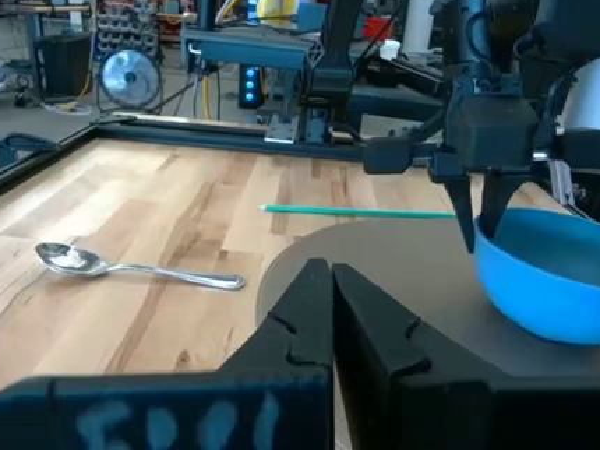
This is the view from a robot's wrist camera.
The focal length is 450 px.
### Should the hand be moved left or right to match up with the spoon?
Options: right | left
left

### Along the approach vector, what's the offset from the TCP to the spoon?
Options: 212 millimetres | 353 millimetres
212 millimetres

